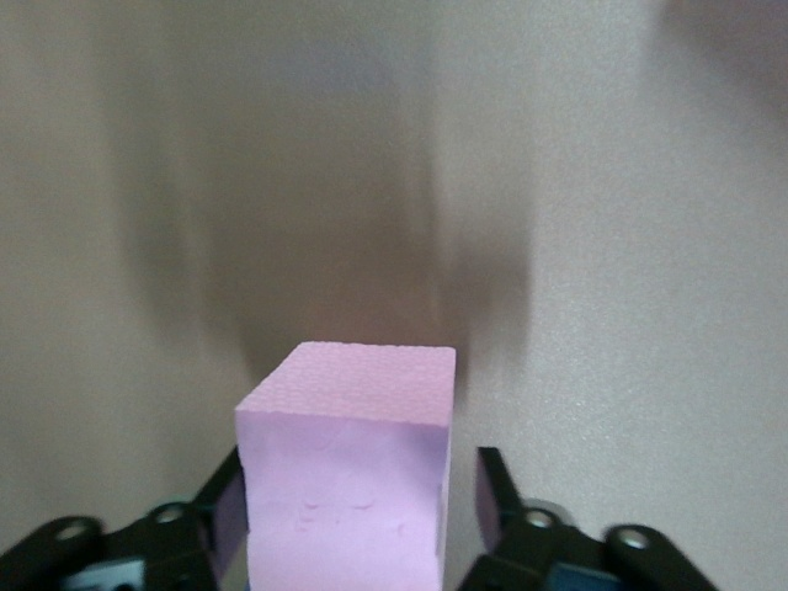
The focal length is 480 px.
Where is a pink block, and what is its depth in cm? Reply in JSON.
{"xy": [342, 431], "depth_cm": 12.5}
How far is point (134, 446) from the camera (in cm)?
20.5
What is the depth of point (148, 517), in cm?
11.0
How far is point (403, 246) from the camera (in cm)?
16.9
